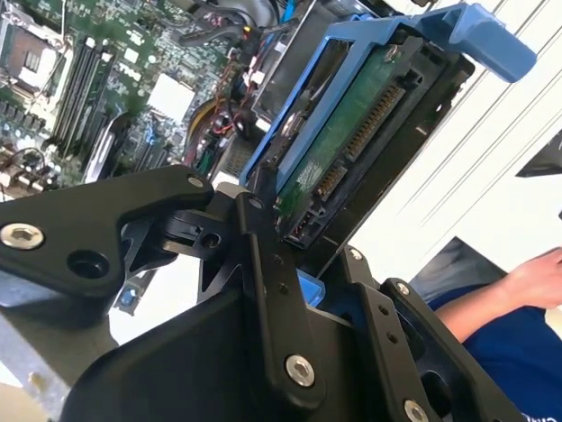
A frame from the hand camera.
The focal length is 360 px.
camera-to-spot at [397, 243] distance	58.6 cm.
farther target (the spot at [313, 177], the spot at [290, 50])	The spot at [290, 50].
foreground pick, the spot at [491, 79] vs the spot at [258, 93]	The spot at [258, 93].
